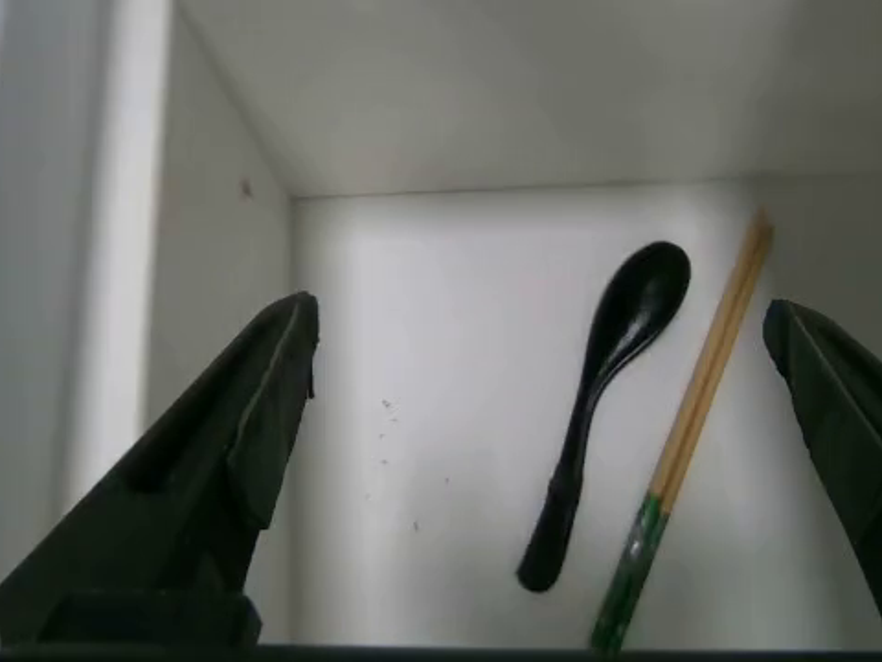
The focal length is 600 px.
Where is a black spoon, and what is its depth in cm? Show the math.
Position in the image: (640, 304)
Edge pixels: (518, 572), (667, 242)
Span in the image = √((667 - 518)² + (572 - 242)²) = 362 px
Actual span ≈ 17.1 cm
Depth = focal length · actual span / span in the image = 600 · 17.1 / 362 = 28.3 cm
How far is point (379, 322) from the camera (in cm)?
30.0
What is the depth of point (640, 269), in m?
0.29
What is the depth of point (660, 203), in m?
0.31
